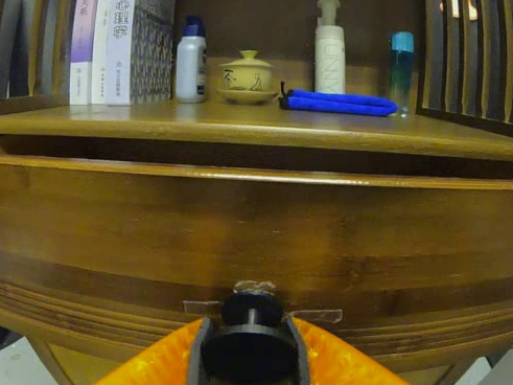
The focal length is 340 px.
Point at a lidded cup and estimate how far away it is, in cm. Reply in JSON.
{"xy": [247, 75], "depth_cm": 42.8}
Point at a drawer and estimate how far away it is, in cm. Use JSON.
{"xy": [259, 234], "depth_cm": 13.6}
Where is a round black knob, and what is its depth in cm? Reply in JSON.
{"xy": [250, 344], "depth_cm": 11.0}
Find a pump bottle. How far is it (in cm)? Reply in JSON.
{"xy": [330, 49], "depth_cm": 44.9}
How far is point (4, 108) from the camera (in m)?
0.276
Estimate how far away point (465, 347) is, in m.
0.145
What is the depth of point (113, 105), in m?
0.379
